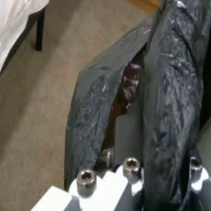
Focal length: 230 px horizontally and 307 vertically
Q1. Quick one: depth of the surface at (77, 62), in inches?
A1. 37.7

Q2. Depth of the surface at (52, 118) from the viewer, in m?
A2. 0.787

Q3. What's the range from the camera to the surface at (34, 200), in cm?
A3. 63.9

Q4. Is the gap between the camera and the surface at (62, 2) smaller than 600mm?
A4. no

